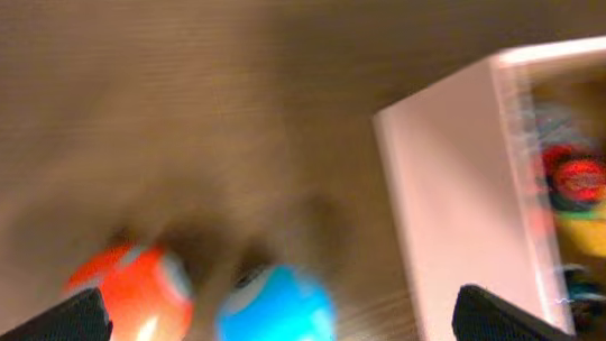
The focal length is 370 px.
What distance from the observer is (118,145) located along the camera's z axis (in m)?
0.203

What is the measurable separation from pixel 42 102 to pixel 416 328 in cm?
26.4

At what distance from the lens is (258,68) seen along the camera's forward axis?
22.9 centimetres

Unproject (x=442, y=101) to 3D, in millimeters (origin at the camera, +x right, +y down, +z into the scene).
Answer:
(68, -34, 182)

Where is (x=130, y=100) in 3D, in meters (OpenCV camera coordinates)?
(-0.100, -0.041, 0.207)

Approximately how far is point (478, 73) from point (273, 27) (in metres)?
0.131

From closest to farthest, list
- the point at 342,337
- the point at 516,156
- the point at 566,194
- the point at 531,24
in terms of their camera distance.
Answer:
the point at 516,156
the point at 566,194
the point at 342,337
the point at 531,24

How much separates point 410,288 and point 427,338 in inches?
1.34

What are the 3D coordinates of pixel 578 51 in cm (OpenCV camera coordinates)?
(12.0, -5.2, 16.5)

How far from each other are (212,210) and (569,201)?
19.5 cm

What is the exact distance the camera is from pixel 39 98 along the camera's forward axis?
195mm

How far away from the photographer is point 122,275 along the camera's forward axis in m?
0.153

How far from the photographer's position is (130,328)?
0.147 m

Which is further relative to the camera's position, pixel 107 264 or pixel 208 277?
pixel 208 277

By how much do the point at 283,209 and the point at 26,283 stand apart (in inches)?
5.72

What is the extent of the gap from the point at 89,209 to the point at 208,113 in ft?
0.282

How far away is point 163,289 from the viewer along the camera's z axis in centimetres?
15.9

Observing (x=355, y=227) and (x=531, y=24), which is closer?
(x=355, y=227)

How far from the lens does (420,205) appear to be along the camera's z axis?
219mm

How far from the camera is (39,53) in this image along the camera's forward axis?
0.197 metres

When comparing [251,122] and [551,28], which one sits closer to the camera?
[251,122]

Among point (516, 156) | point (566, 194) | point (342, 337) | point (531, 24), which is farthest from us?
point (531, 24)

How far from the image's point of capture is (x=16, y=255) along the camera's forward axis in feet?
0.603
